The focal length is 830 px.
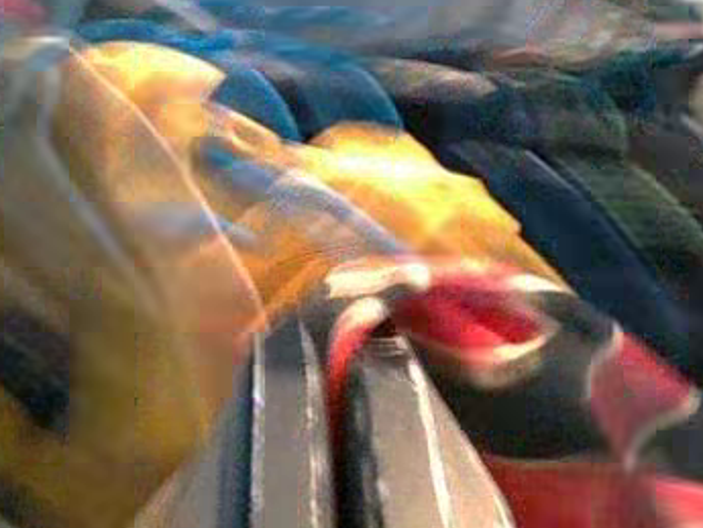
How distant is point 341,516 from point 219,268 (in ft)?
0.199

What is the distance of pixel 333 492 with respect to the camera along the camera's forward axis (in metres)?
0.078

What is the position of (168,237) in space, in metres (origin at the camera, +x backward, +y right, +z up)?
(-0.130, -0.029, 0.004)

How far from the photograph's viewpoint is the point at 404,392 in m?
0.084

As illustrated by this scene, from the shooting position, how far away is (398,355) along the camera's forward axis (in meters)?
0.089

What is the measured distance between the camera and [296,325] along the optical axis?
9.2 cm

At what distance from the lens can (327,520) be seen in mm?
72

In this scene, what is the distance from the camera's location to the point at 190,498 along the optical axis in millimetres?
74

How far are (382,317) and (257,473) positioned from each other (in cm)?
3.1

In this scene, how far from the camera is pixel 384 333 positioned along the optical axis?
0.326 ft

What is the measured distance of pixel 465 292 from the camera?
0.367ft

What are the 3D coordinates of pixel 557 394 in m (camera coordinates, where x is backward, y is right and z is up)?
(-0.110, 0.026, -0.017)

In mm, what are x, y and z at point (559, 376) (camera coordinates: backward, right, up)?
(-110, 27, -14)

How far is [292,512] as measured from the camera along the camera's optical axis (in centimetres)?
7.1
